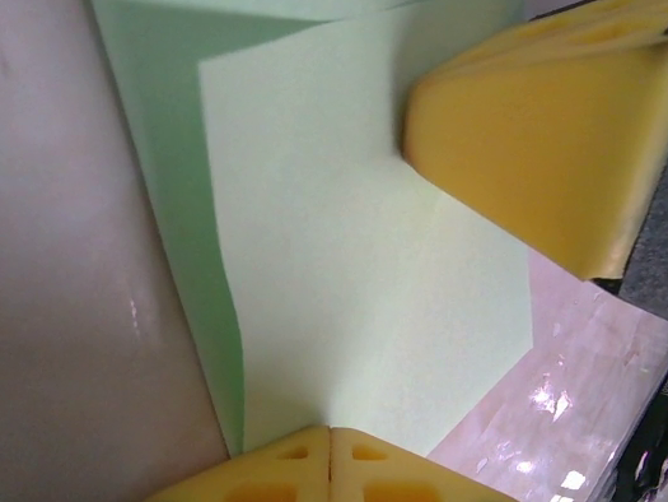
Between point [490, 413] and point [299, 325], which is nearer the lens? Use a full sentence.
Weighing point [299, 325] against point [490, 413] for camera distance, the nearer is point [299, 325].
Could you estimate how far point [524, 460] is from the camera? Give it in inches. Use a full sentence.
Seen from the camera, point [524, 460] lies at a depth of 7.1 in.
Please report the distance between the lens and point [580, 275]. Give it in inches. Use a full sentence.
The distance between the lens and point [580, 275] is 2.8 in.
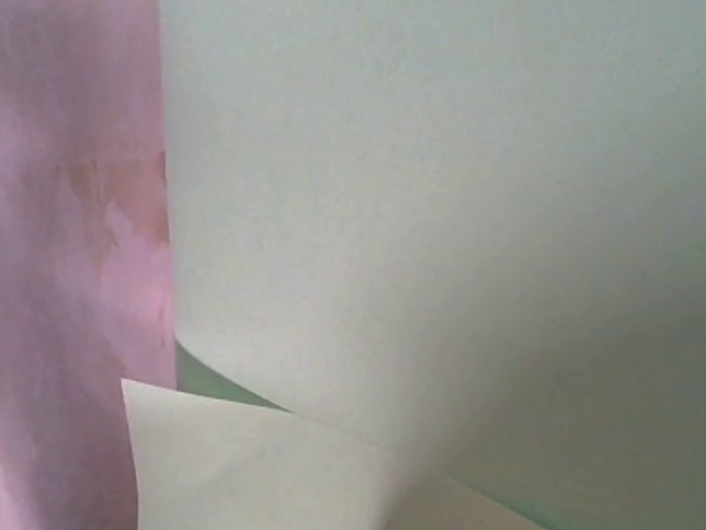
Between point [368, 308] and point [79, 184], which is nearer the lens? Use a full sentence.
Weighing point [79, 184] against point [368, 308] for camera distance, the nearer is point [368, 308].
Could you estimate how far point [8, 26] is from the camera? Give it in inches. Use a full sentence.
Seen from the camera, point [8, 26] lies at a depth of 6.4 in.
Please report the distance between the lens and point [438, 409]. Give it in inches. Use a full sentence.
The distance between the lens and point [438, 409] is 3.2 in.
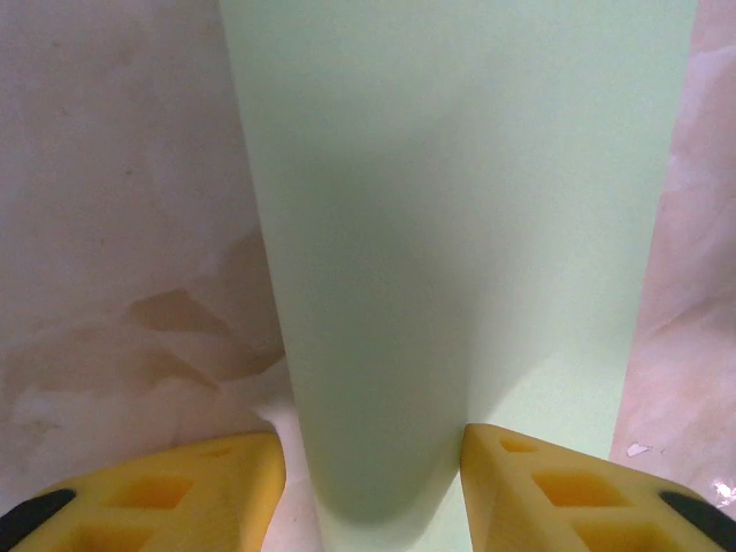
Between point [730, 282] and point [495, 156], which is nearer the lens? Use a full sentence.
Weighing point [495, 156] against point [730, 282] for camera distance, the nearer is point [495, 156].
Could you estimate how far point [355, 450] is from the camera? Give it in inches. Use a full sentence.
Seen from the camera, point [355, 450] lies at a depth of 3.6 in.
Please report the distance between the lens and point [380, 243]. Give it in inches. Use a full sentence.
The distance between the lens and point [380, 243] is 3.0 in.
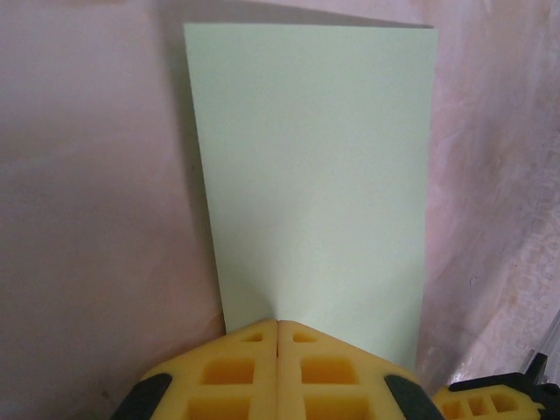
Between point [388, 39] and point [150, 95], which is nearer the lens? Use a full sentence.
Weighing point [150, 95] against point [388, 39] for camera distance, the nearer is point [150, 95].
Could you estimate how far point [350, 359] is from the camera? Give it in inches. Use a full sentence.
Seen from the camera, point [350, 359] lies at a depth of 2.8 in.
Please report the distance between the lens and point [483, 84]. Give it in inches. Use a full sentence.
The distance between the lens and point [483, 84] is 6.0 in.
